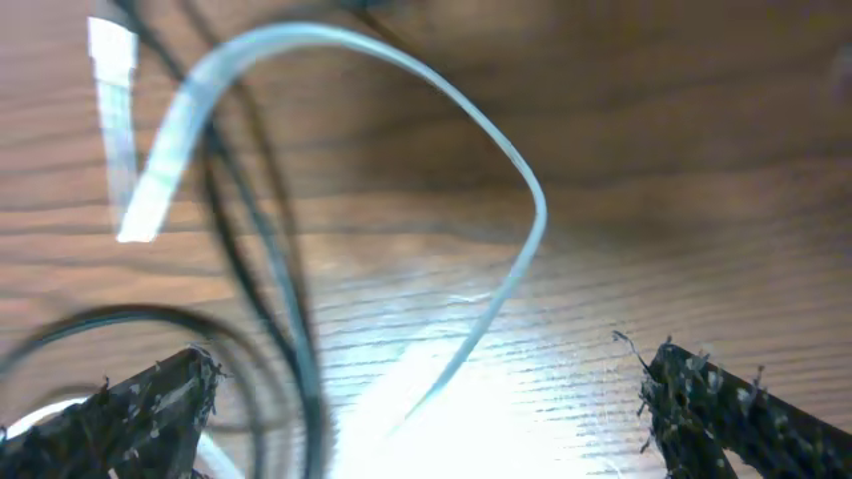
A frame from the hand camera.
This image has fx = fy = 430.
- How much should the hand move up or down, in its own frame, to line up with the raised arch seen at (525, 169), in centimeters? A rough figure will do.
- up 3 centimeters
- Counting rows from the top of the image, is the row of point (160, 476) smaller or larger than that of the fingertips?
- larger
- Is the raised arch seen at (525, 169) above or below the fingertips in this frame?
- above
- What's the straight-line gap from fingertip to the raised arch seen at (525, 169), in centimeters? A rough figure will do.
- 9 centimeters
